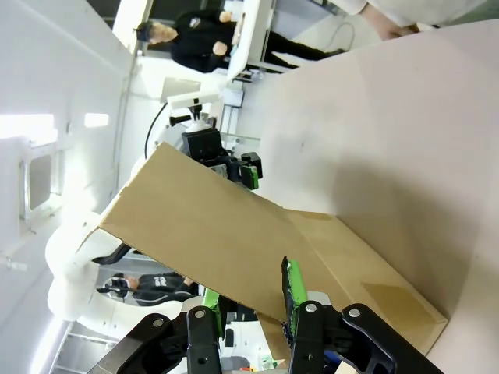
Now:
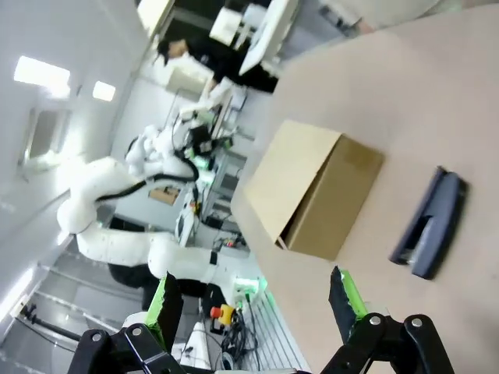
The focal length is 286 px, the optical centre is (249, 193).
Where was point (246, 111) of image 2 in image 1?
[248, 106]
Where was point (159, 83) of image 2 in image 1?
[152, 97]
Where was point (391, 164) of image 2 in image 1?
[461, 332]
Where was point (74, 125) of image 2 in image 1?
[72, 161]
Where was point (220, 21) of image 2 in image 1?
hidden
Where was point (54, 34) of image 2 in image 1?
[23, 80]
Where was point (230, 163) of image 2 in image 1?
hidden
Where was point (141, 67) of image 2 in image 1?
[131, 84]
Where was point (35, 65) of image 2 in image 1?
[11, 117]
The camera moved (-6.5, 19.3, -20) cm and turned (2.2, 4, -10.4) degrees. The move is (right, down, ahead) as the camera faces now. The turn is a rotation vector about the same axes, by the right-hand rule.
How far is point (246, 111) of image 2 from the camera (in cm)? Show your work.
In image 1: (248, 106)
Lens distortion: small
Corrected for the turn = (248, 106) rotated by (-2.2, -4, 10.4) degrees = (243, 117)
Parallax in y = 117 − 111 = 6 px, too small to triangulate
Depth ≈ 501.9 cm
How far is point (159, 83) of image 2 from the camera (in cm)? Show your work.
In image 1: (152, 97)
Lens distortion: too large to triangulate
Depth ≈ 525.8 cm
